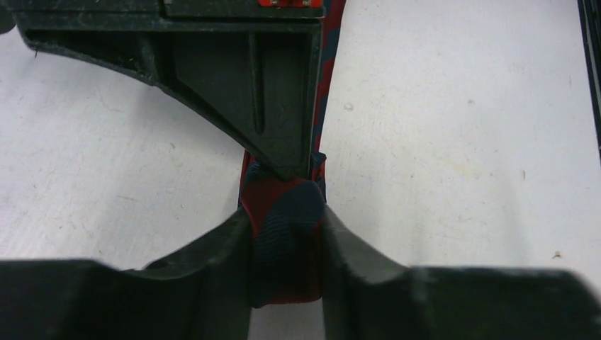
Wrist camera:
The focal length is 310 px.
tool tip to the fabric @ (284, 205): 0.024 m
